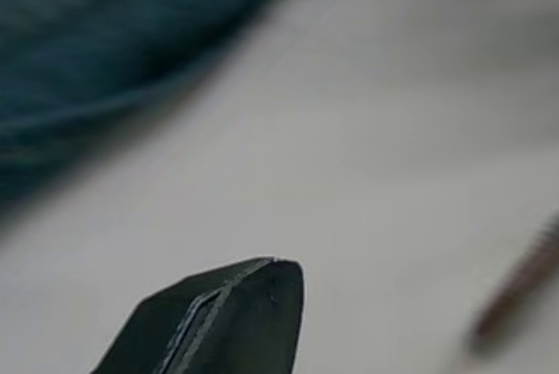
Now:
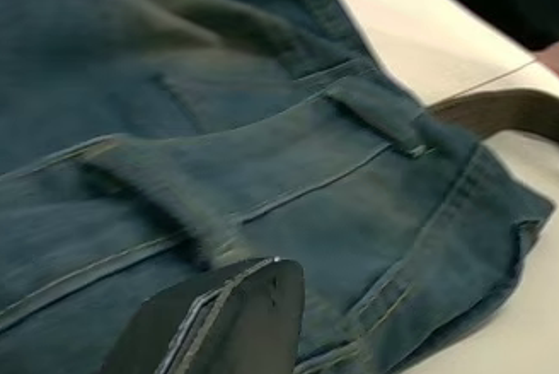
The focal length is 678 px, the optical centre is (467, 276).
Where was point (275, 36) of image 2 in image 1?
out of view
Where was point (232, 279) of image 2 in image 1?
on the gripper
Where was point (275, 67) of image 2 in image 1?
out of view
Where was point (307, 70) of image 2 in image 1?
out of view
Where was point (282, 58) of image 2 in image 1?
out of view
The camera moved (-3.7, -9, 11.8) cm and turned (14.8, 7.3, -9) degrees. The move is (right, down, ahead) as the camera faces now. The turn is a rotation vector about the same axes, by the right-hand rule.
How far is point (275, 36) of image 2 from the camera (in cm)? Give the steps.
In image 1: out of view, so can't triangulate
Estimated depth ≈ 29.6 cm
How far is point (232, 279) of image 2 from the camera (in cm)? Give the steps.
In image 1: it moves with the camera, so can't triangulate
Estimated depth ≈ 8.0 cm
